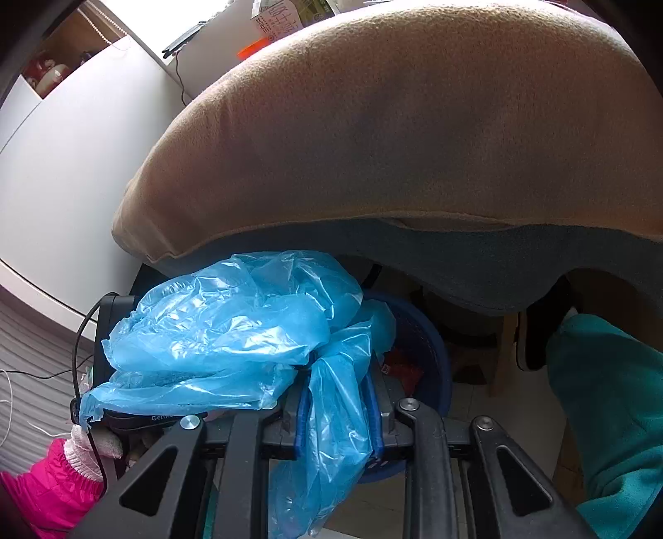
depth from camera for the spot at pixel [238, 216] It's about 19.4 cm away.
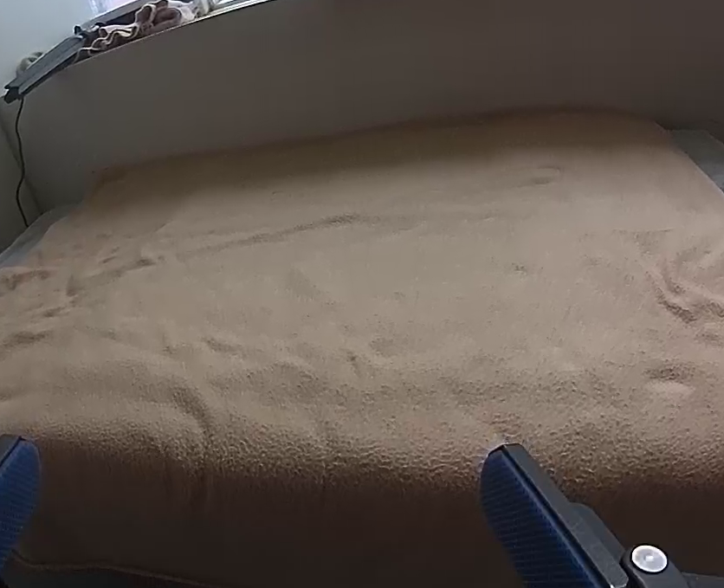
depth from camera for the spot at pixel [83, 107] It's about 59.9 cm away.
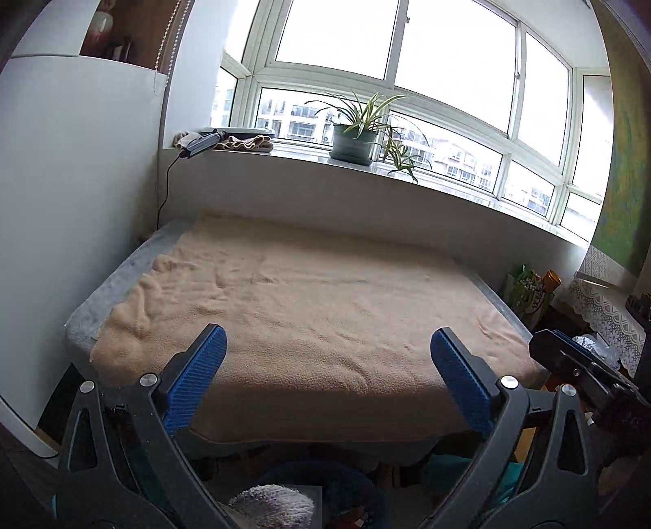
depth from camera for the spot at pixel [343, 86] It's about 108.3 cm away.
